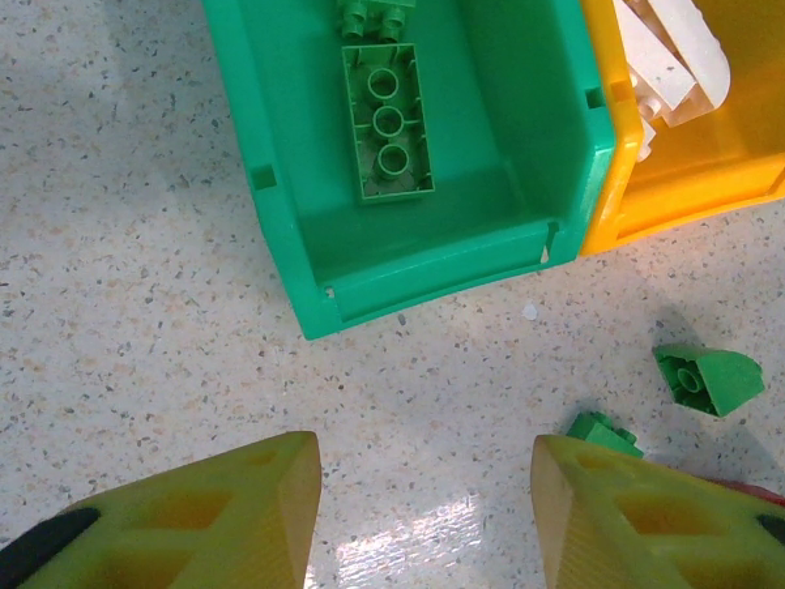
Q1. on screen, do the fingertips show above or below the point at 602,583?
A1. above

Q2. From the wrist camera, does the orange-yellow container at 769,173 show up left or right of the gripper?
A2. right

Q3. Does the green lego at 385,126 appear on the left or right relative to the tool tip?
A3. left

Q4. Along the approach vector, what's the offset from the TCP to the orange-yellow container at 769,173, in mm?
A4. approx. 160 millimeters

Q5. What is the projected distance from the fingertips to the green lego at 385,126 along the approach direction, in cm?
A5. approx. 15.4 centimeters

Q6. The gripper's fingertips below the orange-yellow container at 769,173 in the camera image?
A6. yes

